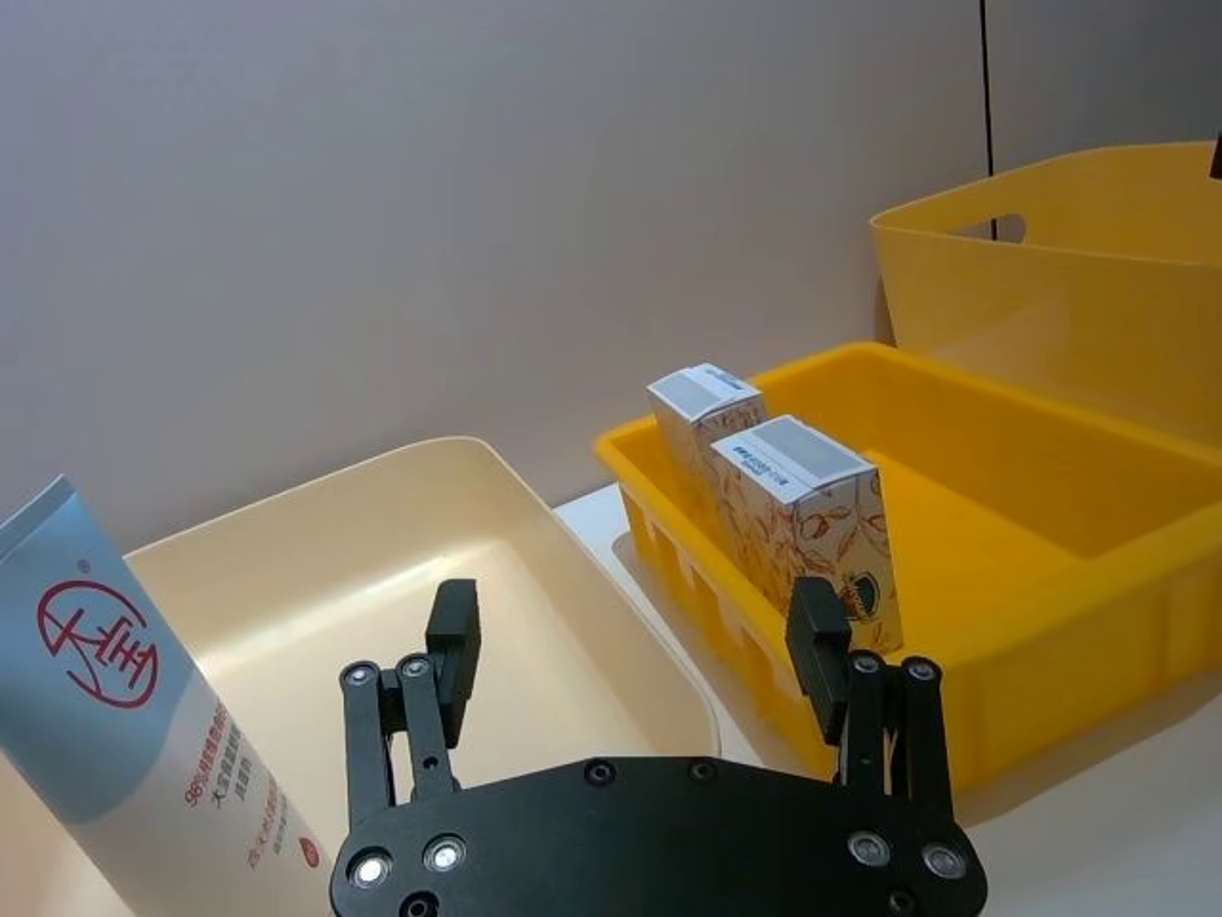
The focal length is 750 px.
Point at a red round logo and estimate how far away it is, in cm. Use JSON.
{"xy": [100, 644], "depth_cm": 19.5}
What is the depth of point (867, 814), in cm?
11.8
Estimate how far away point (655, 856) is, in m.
0.113
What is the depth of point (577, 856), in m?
0.113
